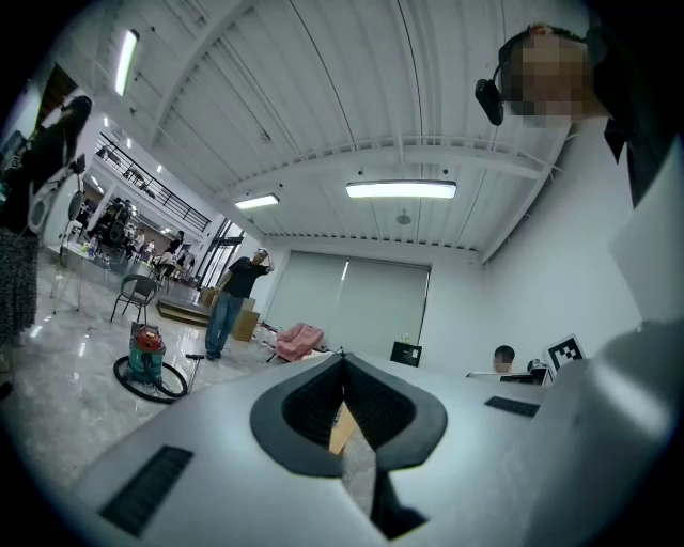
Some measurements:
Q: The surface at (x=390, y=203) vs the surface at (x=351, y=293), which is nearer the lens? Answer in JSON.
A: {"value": "surface at (x=390, y=203)"}
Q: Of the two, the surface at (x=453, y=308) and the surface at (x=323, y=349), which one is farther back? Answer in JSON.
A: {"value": "surface at (x=323, y=349)"}
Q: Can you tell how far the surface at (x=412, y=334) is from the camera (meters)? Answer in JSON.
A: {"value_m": 2.61}
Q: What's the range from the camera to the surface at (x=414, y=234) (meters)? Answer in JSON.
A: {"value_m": 2.73}
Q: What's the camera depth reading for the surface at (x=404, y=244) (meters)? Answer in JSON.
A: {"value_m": 3.02}
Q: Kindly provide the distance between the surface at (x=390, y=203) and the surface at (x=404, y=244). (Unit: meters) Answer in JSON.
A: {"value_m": 1.06}
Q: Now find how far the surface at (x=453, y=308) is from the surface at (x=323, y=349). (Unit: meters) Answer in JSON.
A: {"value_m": 2.50}
